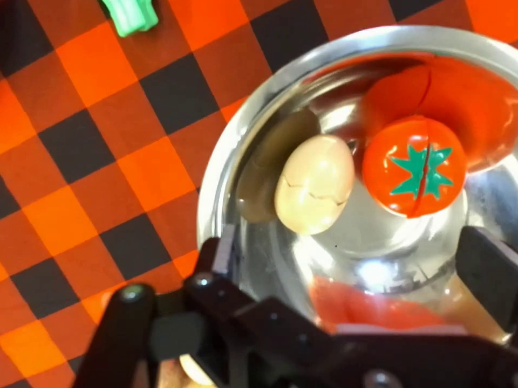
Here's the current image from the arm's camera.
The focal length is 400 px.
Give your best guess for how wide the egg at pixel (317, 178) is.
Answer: 1.6 inches
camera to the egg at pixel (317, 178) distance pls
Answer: 8.9 inches
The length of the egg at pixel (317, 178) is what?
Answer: 2.4 inches
